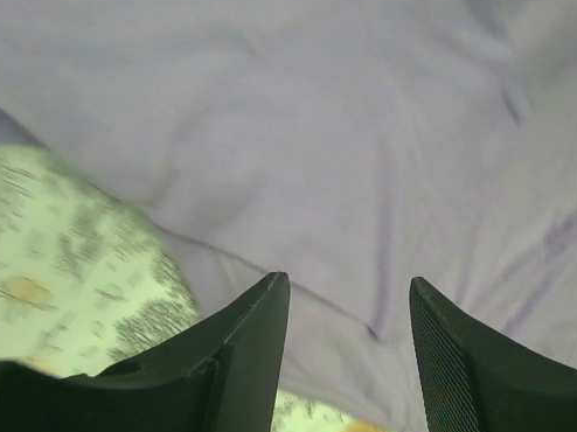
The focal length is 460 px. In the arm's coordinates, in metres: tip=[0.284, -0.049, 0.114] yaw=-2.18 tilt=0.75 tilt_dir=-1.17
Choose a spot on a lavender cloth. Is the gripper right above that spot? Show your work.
Lavender cloth: pixel (307, 109)
Spot straight below the gripper: (259, 217)
Offset right in the image ~ 0.026 m
Offset up in the image ~ 0.055 m
Image right, in the arm's axes = (cos(yaw), sin(yaw)) = (cos(-2.18), sin(-2.18)) = (-0.572, -0.820)
Image up, in the arm's axes = (-sin(yaw), cos(yaw)) = (0.820, -0.572)
Move = offset right * image right + offset up * image up = 0.026 * (-0.572, -0.820) + 0.055 * (0.820, -0.572) = (0.030, -0.053) m
Goal = tip + move = (0.284, -0.049) + (0.030, -0.053) = (0.314, -0.102) m
Length of the move = sqrt(0.030**2 + (-0.053)**2) = 0.061 m
Lined up (within 0.02 m)? 0.061 >= 0.02, so no
